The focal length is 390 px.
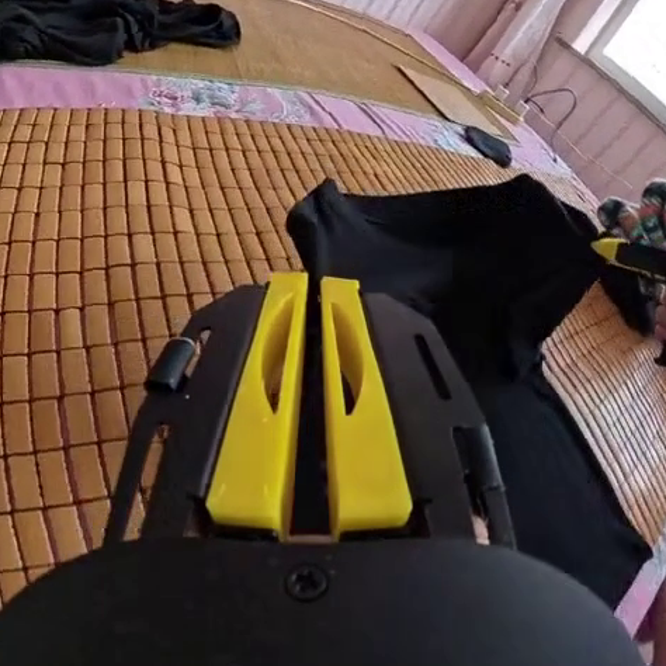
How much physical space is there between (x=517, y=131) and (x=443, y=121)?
17.47 inches

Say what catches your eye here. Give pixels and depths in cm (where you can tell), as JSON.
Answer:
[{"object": "black short sleeve shirt", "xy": [486, 259]}, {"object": "crumpled black garment", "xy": [23, 27], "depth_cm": 33.4}]

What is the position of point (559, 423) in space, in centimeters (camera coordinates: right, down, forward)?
(27.0, 11.5, 42.9)

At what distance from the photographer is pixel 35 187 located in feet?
0.991

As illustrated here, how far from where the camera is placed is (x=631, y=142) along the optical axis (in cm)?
124.1

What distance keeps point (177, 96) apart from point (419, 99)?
63.5cm

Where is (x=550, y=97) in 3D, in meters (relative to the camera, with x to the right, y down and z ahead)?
(1.033, -1.056, 1.464)

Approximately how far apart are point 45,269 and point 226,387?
291 mm

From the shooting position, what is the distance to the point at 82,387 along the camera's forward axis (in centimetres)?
24.5

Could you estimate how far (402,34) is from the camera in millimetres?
1254

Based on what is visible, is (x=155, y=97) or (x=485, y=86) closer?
(x=155, y=97)

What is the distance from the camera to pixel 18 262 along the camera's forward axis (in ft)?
0.858

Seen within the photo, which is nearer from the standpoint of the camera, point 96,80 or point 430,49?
point 96,80

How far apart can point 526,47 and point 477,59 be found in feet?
0.833

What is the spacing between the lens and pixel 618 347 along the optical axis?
609mm

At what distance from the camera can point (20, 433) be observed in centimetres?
21.0

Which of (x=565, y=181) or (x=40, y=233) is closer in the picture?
(x=40, y=233)

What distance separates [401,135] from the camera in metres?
0.685
